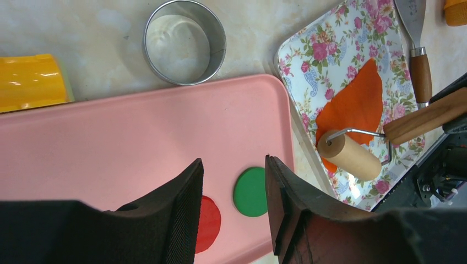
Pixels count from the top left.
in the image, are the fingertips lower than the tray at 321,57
Yes.
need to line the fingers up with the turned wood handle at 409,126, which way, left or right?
Right, as far as I can tell.
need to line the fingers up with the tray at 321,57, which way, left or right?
Right, as far as I can tell.
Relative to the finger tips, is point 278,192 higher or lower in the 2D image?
Point 278,192 is lower in the 2D image.
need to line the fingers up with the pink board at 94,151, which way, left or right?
Left, as far as I can tell.
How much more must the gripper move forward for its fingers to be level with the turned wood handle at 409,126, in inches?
3.7 in or so.
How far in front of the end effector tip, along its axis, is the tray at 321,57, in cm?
It's 18.8 cm.
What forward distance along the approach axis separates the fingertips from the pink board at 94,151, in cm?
3.9 cm along the approach axis.
